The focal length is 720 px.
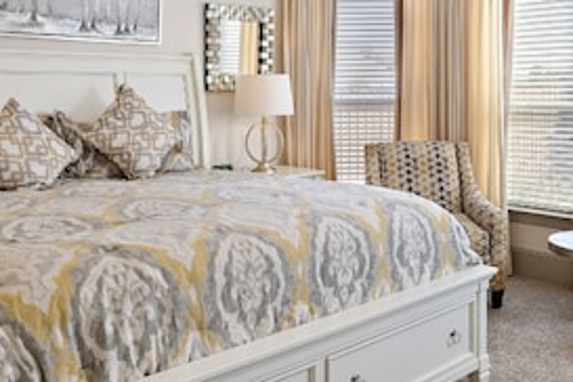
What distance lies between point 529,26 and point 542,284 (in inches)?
71.4

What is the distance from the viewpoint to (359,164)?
18.6 feet

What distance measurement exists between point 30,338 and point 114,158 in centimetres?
207

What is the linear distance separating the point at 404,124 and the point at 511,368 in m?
2.38

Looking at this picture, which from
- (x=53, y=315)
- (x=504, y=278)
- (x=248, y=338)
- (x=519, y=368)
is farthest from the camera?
(x=504, y=278)

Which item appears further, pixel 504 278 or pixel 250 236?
pixel 504 278

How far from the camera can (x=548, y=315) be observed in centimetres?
435

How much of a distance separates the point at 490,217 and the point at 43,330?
3.16 meters

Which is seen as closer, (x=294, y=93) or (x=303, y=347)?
(x=303, y=347)

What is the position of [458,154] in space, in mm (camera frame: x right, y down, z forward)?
(1188, -259, 4931)

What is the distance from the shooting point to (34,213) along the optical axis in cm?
280

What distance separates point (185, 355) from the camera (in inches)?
91.0

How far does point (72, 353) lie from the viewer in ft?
6.84

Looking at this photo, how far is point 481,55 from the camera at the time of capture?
16.9 feet

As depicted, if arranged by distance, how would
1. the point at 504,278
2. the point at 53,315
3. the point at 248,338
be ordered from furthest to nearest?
the point at 504,278
the point at 248,338
the point at 53,315

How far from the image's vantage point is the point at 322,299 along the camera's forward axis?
106 inches

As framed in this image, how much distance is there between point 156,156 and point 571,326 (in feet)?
8.29

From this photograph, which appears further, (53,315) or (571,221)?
(571,221)

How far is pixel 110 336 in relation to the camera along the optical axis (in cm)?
214

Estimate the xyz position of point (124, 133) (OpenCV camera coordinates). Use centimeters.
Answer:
(-89, -33, 403)

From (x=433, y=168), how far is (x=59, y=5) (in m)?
2.61

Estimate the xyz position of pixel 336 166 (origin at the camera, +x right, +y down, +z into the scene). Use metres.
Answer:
(0.40, -0.20, 5.62)

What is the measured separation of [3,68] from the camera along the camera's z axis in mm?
4085
